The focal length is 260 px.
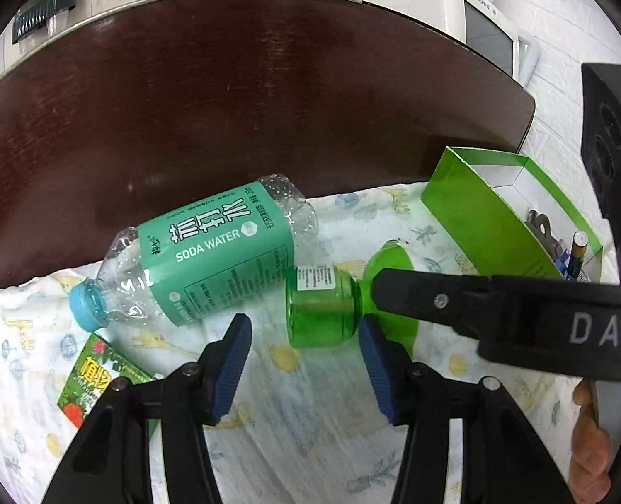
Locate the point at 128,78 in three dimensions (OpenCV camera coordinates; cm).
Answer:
(-8.5, -8.3, 7.5)

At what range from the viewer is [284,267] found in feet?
0.433

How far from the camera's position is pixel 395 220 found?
21.8cm

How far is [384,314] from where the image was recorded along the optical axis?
0.114 m

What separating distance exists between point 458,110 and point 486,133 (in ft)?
0.268

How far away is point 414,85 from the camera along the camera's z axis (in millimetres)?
145

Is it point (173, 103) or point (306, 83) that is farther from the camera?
point (306, 83)

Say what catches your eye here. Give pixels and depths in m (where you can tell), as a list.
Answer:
- dark wooden table [245,109]: 0.119 m
- soda water bottle [208,249]
- green liquid bottle [322,306]: 0.112 m
- white appliance [474,22]
- open green box [507,217]: 0.155 m
- patterned cloth [321,420]: 0.113 m

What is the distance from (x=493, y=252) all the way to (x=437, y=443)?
0.617ft

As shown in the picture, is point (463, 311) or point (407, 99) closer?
point (463, 311)

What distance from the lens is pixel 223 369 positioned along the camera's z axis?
78 millimetres

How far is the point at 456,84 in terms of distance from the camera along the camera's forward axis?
154 mm

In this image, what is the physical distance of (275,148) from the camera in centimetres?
14.6

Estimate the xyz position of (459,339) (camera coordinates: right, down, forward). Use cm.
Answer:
(10.7, 6.2, 15.2)

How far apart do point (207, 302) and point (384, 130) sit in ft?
0.540

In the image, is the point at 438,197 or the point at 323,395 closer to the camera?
the point at 323,395

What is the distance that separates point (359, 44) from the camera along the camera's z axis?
0.360 feet
